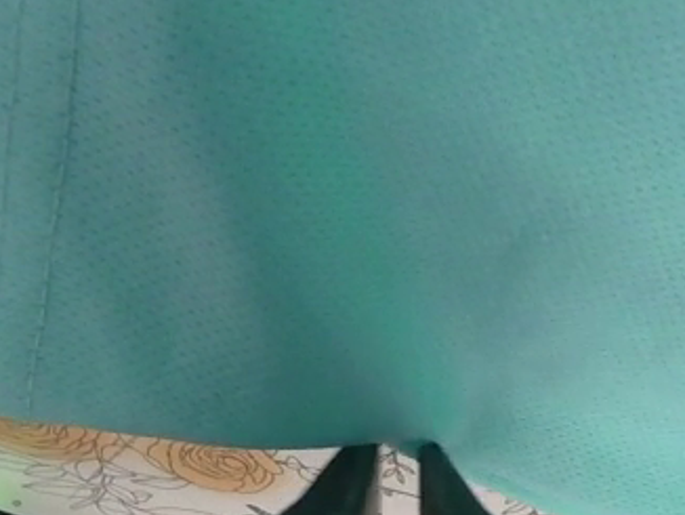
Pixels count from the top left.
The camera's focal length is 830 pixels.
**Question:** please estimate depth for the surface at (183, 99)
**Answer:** 99 mm.

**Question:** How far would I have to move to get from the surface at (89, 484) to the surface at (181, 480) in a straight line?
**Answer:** 25 mm.

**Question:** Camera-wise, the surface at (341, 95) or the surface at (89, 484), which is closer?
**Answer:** The surface at (341, 95).

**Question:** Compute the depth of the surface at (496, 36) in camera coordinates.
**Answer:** 91 mm.

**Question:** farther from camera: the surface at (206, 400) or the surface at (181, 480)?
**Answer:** The surface at (181, 480).

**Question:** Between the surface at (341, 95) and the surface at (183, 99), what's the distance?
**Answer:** 18 mm.

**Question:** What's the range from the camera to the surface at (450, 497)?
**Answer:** 106 mm.

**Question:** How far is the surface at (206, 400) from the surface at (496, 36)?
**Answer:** 68 mm.

